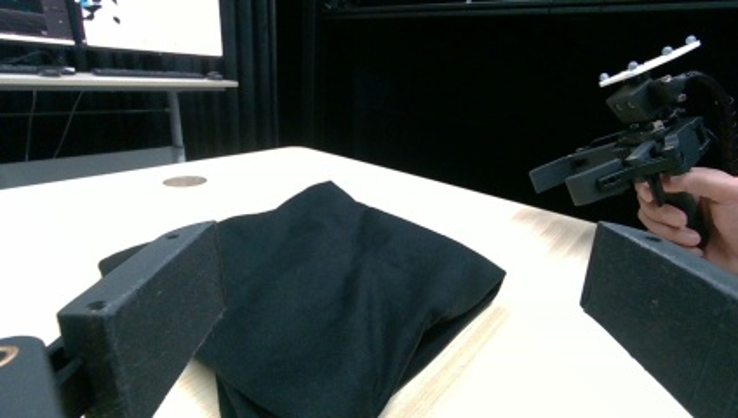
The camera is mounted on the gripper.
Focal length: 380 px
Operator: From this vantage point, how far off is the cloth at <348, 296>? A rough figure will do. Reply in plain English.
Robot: From where the picture was taken, the cloth at <348, 296> is about 8 inches away.
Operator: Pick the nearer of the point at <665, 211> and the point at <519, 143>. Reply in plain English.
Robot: In the depth comparison of the point at <665, 211> and the point at <519, 143>, the closer one is the point at <665, 211>.
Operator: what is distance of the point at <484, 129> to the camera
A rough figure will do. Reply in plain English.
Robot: The point at <484, 129> lies at roughly 50 inches from the camera.
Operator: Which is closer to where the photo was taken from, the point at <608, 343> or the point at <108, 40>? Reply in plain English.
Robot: In the depth comparison of the point at <608, 343> and the point at <108, 40>, the closer one is the point at <608, 343>.
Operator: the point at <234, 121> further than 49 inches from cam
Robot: Yes
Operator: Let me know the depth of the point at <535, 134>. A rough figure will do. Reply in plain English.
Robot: Along the camera's viewing axis, the point at <535, 134> is 46 inches out.
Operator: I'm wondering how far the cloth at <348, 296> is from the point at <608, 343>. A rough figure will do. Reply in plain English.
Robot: The direct distance between the point at <608, 343> and the cloth at <348, 296> works out to 6 inches.
